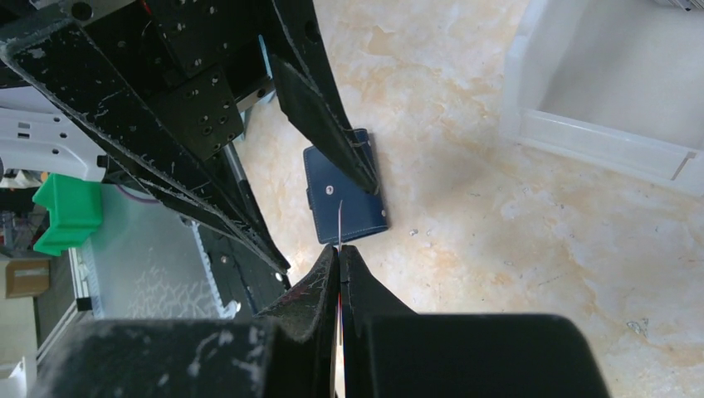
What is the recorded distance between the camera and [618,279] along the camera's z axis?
241mm

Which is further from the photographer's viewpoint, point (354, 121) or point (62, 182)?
point (62, 182)

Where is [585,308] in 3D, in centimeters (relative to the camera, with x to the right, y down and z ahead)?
(16.4, 7.6, 25.0)

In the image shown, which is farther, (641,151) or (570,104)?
(570,104)

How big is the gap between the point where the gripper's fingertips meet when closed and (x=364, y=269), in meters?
0.04

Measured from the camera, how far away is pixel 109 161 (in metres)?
0.39

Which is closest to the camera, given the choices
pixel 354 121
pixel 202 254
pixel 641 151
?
pixel 641 151

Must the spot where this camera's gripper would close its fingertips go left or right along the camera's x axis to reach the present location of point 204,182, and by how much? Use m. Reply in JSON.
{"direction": "left", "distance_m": 0.054}

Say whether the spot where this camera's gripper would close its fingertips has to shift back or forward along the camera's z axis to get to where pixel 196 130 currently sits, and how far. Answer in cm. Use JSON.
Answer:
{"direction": "forward", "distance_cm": 2.9}

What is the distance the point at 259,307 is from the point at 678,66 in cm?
44.5

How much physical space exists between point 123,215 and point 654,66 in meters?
0.79

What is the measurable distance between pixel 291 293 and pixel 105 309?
786mm

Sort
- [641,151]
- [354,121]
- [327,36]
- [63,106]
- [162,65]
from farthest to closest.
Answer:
[327,36]
[354,121]
[641,151]
[162,65]
[63,106]

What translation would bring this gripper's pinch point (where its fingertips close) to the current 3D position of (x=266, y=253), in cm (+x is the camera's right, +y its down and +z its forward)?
(-3.3, 0.2, 0.7)

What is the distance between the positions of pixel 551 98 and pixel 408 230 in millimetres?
160

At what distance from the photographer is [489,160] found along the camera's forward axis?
0.976 feet

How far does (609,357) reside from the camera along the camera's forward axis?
0.24 metres

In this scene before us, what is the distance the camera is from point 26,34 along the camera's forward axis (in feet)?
0.32

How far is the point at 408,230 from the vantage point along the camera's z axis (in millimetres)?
337

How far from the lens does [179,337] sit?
32 mm

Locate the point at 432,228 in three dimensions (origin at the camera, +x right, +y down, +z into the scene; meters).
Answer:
(0.072, 0.024, 0.322)

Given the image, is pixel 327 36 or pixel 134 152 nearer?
pixel 134 152

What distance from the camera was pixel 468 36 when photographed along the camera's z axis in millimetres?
316

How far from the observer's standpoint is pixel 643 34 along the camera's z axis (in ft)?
0.80

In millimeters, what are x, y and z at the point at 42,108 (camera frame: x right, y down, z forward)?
(-311, -94, 356)

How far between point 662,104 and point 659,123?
0.01 m

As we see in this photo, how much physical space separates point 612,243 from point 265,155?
37.6cm
